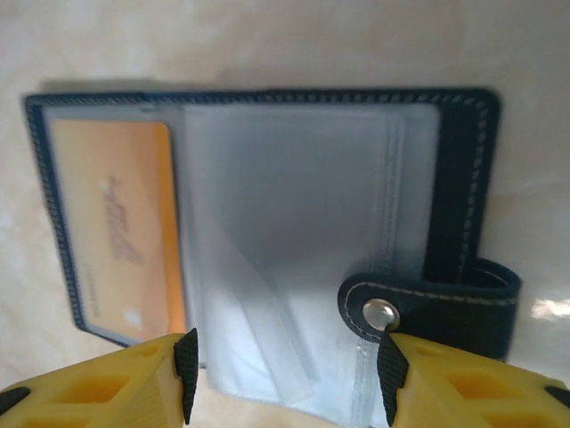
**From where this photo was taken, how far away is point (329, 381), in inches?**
4.4 inches

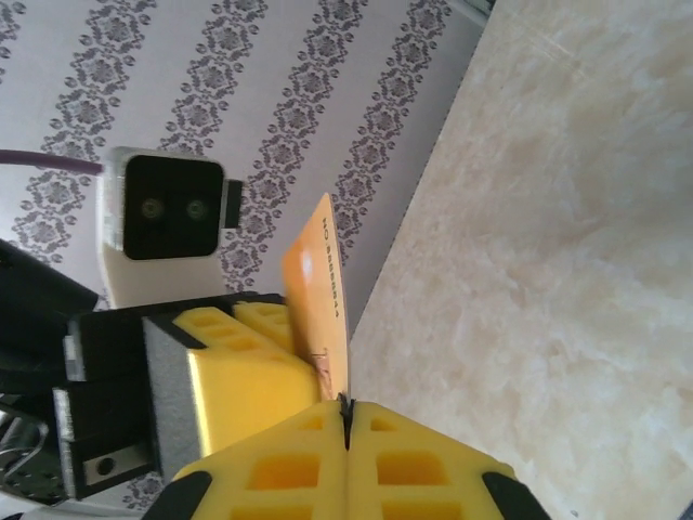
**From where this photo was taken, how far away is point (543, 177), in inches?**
16.1 inches

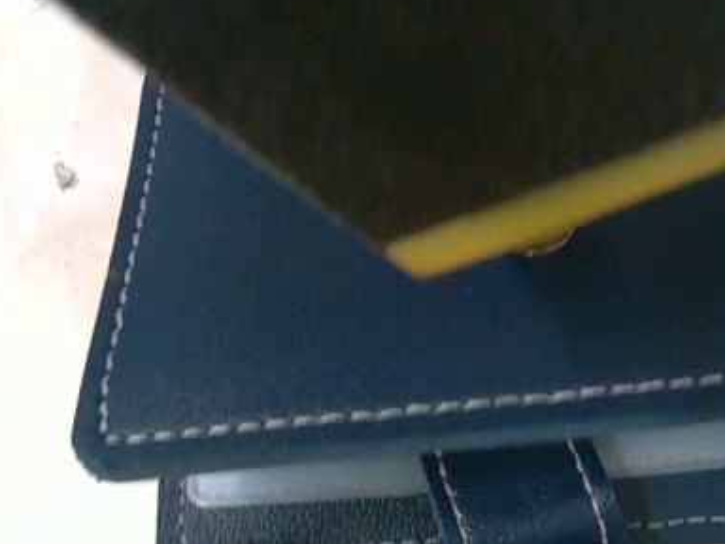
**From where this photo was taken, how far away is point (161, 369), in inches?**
3.2 inches

